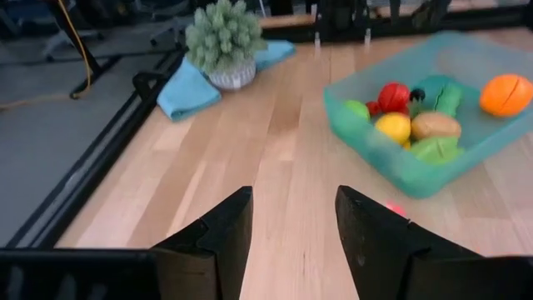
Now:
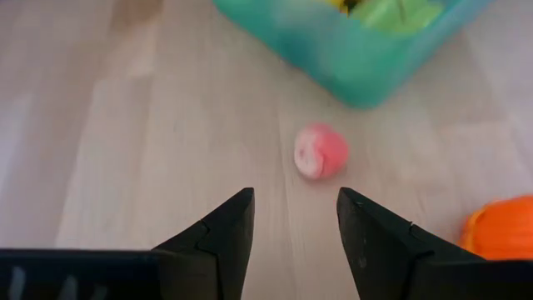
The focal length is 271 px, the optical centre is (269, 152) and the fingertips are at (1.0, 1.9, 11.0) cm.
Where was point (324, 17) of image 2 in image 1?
[396, 150]
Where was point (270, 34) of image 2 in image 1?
[365, 151]
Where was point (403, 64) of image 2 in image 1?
[439, 178]
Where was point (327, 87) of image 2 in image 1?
[397, 184]
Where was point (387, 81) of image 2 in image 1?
[431, 185]
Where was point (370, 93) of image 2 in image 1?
[422, 191]
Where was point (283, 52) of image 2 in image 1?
[371, 161]
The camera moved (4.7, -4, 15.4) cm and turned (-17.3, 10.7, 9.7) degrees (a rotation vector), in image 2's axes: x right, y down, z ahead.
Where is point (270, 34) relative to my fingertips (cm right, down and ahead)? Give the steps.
In image 1: (365, 151)
Lens distortion: small
With the camera's turn undone = (365, 151) rotated by (17.3, -10.7, -9.7) degrees = (306, 56)
Shift in x = 306 − 270 = 36 px
Pixels from centre = 306 − 269 = 37 px
Depth = (focal length × move right − pixels from centre × move ahead) ÷ shift = (271 × 4.7 − 37 × 15.4) ÷ 36 = (1273.7 − 569.8) ÷ 36 = 703.9 ÷ 36 = 19.6 cm
Right of the camera = (x − centre x) × depth ÷ focal length = (270 − 269) × 19.6 ÷ 271 = 0.1 cm
Down from the camera = (y − centre y) × depth ÷ focal length = (34 − 152) × 19.6 ÷ 271 = -8.5 cm
From the fingertips = (right, down, depth) − fingertips = (0.1, -8.5, 19.6) − (1.0, 1.9, 11.0) = (-0.9, -10.4, 8.6) cm
If I closed now, would that point be between the fingertips? no
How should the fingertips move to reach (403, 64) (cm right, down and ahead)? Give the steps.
In image 1: (439, 178)
Lens distortion: small, but the parallax is too slight for a reliable depth
Estimated depth ≈ 13.4 cm
Right of the camera = (x − centre x) × depth ÷ focal length = (403 − 269) × 13.4 ÷ 271 = 6.6 cm
Down from the camera = (y − centre y) × depth ÷ focal length = (64 − 152) × 13.4 ÷ 271 = -4.4 cm
From the fingertips = (right, down, depth) − fingertips = (6.6, -4.4, 13.4) − (1.0, 1.9, 11.0) = (5.6, -6.3, 2.4) cm
If I closed now, would that point be between the fingertips? no
